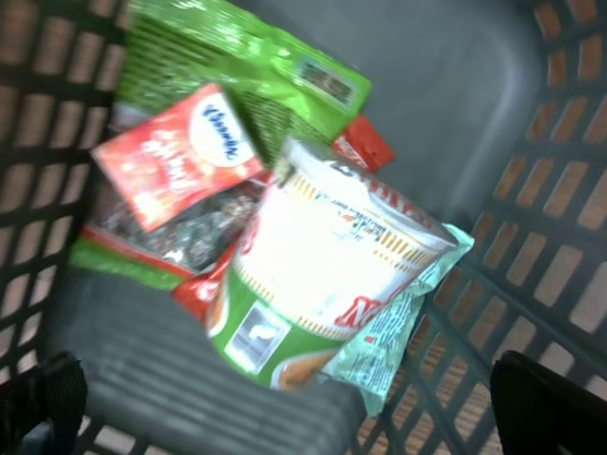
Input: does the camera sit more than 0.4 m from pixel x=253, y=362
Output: no
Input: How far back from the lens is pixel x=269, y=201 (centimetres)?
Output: 18.3 cm
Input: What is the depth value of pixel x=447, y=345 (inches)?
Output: 9.1 in
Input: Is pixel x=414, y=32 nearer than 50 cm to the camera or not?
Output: yes
